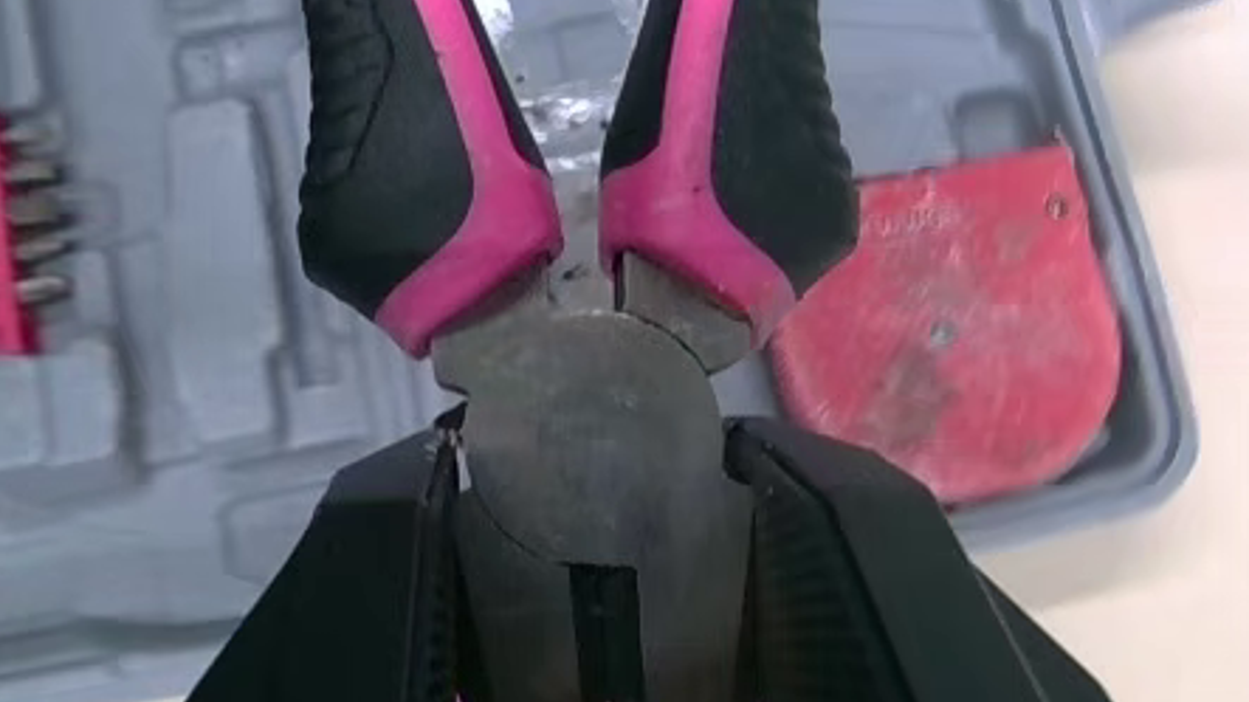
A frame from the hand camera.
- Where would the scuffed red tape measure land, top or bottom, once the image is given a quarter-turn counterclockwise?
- top
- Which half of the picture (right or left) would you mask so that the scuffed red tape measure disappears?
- right
